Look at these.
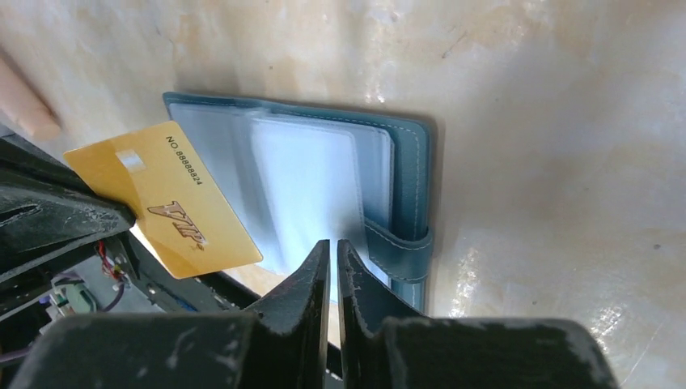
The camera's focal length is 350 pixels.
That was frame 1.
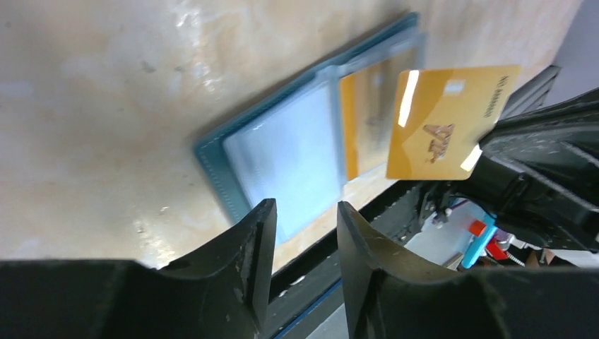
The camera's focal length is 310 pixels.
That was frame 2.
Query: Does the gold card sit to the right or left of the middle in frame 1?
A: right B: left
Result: B
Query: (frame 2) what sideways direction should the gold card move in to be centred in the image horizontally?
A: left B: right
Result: A
